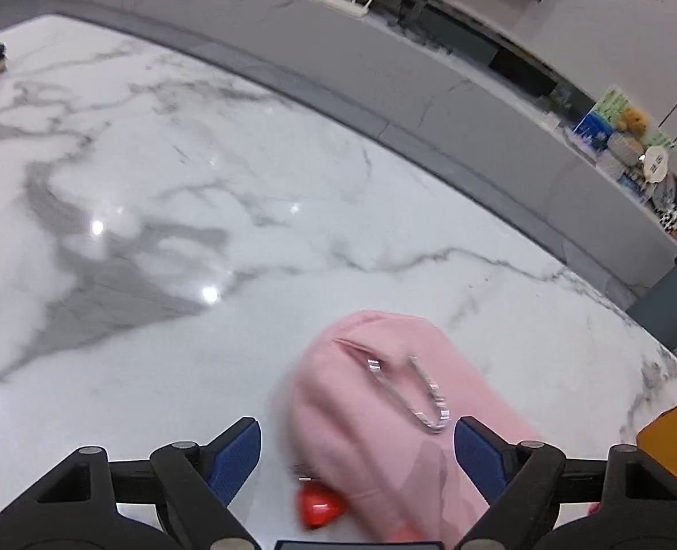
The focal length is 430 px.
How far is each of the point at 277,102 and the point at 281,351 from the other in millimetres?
257

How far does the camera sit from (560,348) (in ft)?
0.926

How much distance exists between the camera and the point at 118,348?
16.6 cm

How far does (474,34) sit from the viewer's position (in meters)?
1.415

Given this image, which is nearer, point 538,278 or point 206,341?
point 206,341

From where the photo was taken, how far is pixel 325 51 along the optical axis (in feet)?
4.480

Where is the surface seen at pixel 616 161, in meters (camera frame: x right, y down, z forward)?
(1.040, -0.466, 1.337)

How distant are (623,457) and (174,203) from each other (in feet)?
0.792

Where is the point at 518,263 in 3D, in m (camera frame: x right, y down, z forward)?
(0.150, -0.012, 0.335)

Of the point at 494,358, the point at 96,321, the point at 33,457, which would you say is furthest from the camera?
the point at 494,358

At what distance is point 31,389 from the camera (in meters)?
0.137

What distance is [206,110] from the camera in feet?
1.034

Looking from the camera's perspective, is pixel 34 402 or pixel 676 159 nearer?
pixel 34 402

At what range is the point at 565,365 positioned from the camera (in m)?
0.273

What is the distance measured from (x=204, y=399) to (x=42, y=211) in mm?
145

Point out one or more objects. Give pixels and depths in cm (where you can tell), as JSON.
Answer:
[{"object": "white marble table", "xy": [158, 199], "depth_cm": 23.3}, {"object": "silver carabiner", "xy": [424, 399]}, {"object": "pink fabric pouch", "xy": [387, 399]}]

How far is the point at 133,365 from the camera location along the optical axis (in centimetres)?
16.4

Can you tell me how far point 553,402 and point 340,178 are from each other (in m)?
0.217
